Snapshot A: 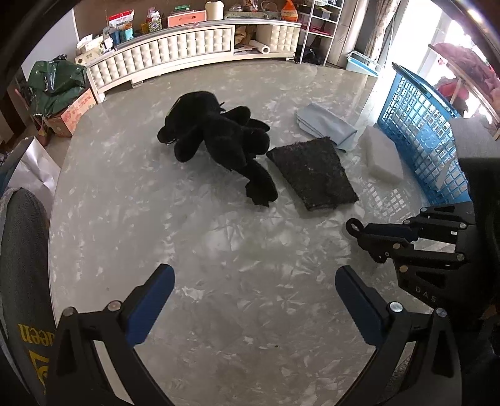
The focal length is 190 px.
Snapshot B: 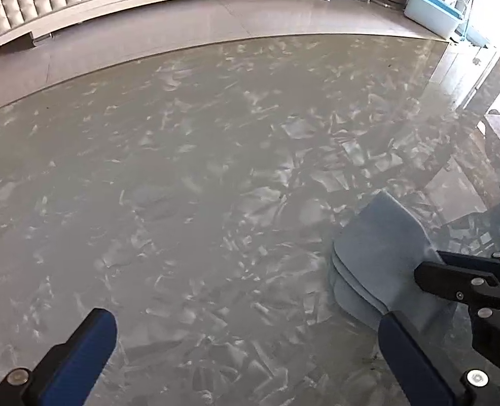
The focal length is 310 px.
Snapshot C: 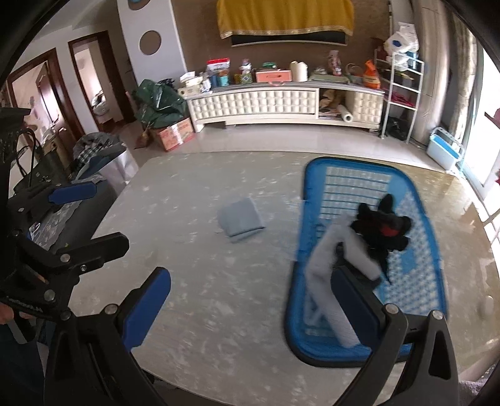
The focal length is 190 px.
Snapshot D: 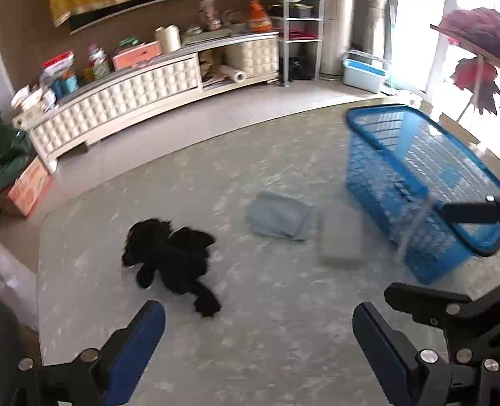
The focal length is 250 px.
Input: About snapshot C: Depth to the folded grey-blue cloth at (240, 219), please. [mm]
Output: About 371 millimetres from the camera.
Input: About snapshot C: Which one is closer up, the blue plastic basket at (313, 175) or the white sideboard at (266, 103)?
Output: Looks like the blue plastic basket.
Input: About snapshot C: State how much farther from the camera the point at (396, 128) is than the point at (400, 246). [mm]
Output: Looks like 1059 millimetres.
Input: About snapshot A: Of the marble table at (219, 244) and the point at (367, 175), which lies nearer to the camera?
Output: The marble table at (219, 244) is closer to the camera.
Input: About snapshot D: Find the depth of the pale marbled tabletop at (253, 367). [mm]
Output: It's roughly 235 millimetres from the lens.
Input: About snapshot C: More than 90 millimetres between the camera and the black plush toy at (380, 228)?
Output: yes
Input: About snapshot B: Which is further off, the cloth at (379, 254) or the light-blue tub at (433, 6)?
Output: The light-blue tub is the farther one.
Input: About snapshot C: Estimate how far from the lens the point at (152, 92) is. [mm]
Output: It's about 1266 millimetres away.
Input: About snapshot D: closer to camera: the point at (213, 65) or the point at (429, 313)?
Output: Pretty sure it's the point at (429, 313).
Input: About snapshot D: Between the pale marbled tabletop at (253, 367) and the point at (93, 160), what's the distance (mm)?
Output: Roughly 1429 millimetres.
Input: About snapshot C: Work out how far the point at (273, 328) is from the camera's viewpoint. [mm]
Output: Around 234 millimetres.
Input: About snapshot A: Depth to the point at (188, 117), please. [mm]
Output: 175 millimetres.
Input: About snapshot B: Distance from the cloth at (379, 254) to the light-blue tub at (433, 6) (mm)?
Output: It comes to 1784 millimetres.
